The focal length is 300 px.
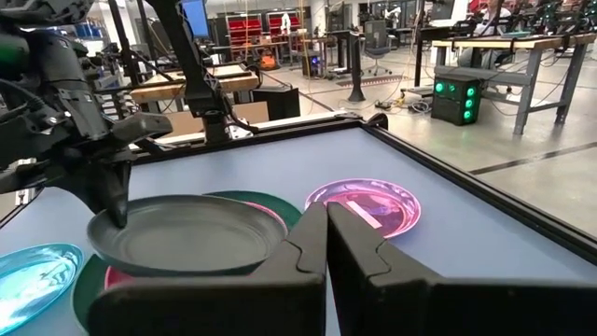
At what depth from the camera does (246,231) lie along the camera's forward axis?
0.325 m

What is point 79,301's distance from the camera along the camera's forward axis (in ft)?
1.008

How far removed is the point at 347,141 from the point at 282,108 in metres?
1.938

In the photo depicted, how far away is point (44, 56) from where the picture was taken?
0.914 ft

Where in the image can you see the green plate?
(270, 204)

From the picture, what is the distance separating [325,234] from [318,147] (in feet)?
2.069

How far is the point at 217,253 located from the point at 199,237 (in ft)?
0.108

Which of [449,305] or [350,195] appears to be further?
[350,195]

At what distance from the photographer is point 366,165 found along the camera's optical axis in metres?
0.593

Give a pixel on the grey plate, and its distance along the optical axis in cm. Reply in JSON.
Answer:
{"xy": [191, 237], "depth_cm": 31.0}

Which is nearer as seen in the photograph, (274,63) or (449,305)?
(449,305)

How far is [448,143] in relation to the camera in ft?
9.158

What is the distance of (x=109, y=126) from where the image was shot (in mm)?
304

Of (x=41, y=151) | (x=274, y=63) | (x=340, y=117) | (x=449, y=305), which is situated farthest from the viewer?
(x=274, y=63)

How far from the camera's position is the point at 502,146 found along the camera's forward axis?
261.8 centimetres

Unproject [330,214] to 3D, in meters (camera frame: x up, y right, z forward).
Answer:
(-0.015, 0.010, 0.092)

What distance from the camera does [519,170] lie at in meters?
2.222

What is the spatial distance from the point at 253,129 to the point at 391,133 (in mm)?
342

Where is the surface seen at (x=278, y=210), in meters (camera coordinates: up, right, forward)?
(-0.062, -0.027, 0.425)

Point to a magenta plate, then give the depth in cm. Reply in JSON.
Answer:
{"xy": [367, 205], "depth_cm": 45.4}
